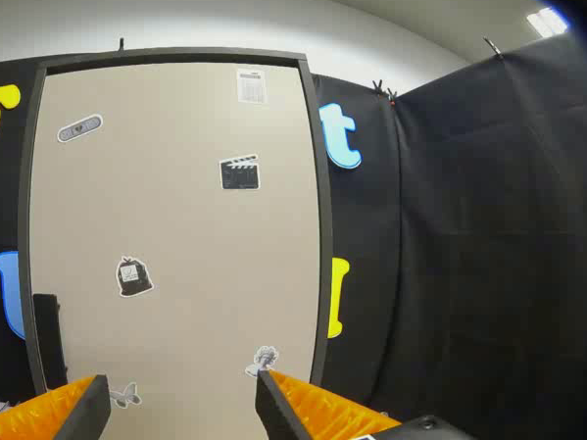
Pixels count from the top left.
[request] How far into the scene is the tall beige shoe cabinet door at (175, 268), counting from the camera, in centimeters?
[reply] 31.3
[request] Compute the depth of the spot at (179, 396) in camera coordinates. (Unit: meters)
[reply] 0.303
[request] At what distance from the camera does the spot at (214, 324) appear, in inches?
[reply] 12.6
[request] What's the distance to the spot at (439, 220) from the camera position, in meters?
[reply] 0.885
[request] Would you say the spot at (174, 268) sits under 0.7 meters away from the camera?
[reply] yes
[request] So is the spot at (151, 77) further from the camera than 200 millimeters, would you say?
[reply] yes
